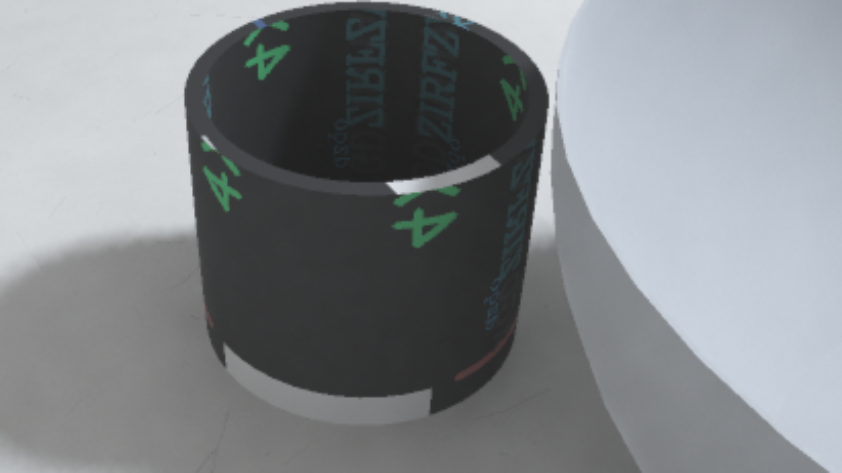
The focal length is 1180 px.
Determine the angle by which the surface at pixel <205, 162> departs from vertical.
1°
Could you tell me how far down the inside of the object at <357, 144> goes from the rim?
2.5 inches
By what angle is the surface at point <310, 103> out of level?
90°
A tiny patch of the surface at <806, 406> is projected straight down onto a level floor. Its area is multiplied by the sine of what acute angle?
90°
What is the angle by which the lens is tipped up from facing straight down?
51°
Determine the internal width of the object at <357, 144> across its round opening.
2.9 inches
